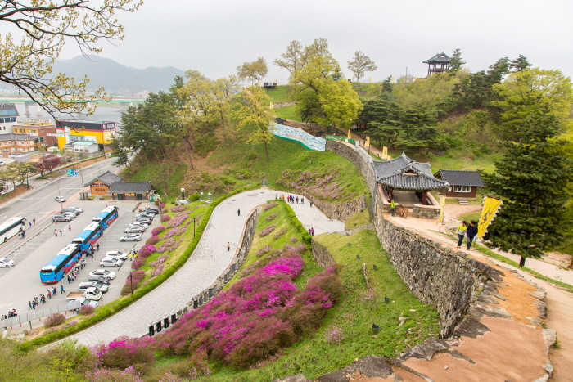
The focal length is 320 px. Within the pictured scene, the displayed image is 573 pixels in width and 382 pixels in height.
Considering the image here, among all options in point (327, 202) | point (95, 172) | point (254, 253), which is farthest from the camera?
point (95, 172)

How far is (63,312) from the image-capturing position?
24.1 metres

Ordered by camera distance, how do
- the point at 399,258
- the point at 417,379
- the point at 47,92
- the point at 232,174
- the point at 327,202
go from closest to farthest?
the point at 417,379
the point at 47,92
the point at 399,258
the point at 327,202
the point at 232,174

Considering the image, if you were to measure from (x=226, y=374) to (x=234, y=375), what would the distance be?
1046 mm

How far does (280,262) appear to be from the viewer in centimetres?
2050

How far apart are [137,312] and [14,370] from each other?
12219 millimetres

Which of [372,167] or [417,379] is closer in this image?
[417,379]

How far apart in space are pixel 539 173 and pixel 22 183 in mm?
72161

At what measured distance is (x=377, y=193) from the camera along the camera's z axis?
2333 centimetres

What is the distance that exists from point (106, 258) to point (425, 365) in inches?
1269

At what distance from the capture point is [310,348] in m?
11.7

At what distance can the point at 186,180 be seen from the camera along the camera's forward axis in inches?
2004

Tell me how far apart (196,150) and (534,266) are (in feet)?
166

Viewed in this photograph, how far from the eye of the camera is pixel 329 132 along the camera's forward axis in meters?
49.6

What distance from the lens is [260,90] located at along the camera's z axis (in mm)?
45469

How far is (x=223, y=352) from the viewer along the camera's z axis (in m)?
12.8

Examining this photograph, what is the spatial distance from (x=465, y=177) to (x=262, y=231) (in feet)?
60.1

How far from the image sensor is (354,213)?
2712 centimetres

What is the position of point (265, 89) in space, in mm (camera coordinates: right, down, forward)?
(-4513, -21945, 70188)

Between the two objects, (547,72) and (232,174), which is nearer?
(547,72)

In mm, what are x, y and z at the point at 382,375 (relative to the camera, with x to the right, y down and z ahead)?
(1974, 3797, 6664)

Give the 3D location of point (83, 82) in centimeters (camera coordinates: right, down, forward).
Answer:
(-551, -295, 880)

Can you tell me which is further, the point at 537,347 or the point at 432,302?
the point at 432,302
